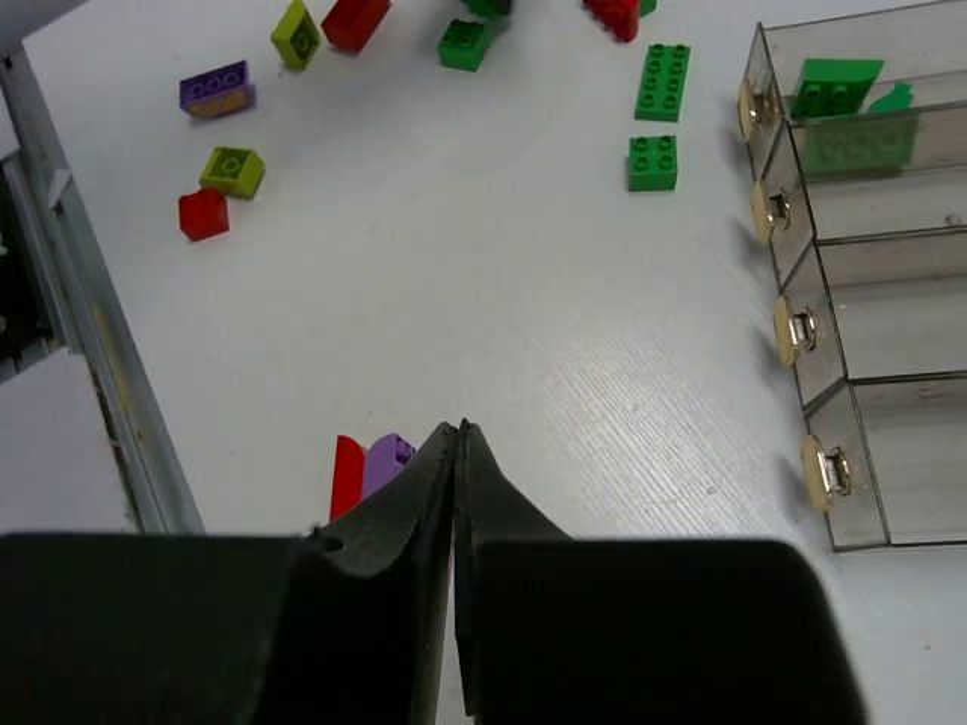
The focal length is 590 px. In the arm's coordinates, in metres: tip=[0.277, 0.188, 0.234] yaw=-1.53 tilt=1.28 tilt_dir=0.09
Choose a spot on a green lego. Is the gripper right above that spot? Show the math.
Green lego: at (667, 61)
Going straight down, the gripper lands at: (533, 538)
Error right in the image: about 0.110 m
Error up in the image: about 0.342 m
Image right, in the arm's axes = (cos(yaw), sin(yaw)) = (cos(-1.53), sin(-1.53)) = (0.041, -0.999)
Image up, in the arm's axes = (-sin(yaw), cos(yaw)) = (0.999, 0.041)
Move = error right * image right + error up * image up = 0.110 * (0.041, -0.999) + 0.342 * (0.999, 0.041) = (0.346, -0.096) m
Goal = tip + move = (0.277, 0.188) + (0.346, -0.096) = (0.623, 0.092) m
Distance to move = sqrt(0.346^2 + (-0.096)^2) = 0.359 m
Lined up (within 0.02 m)? 0.359 >= 0.02, so no
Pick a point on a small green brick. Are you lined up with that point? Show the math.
Small green brick: at (233, 172)
Going straight down, the gripper lands at: (533, 538)
Error right in the image: about -0.231 m
Error up in the image: about 0.280 m
Image right, in the arm's axes = (cos(yaw), sin(yaw)) = (cos(-1.53), sin(-1.53)) = (0.041, -0.999)
Image up, in the arm's axes = (-sin(yaw), cos(yaw)) = (0.999, 0.041)
Move = error right * image right + error up * image up = -0.231 * (0.041, -0.999) + 0.280 * (0.999, 0.041) = (0.270, 0.242) m
Goal = tip + move = (0.277, 0.188) + (0.270, 0.242) = (0.547, 0.430) m
Distance to move = sqrt(0.270^2 + 0.242^2) = 0.363 m
Lined up (within 0.02 m)? 0.363 >= 0.02, so no
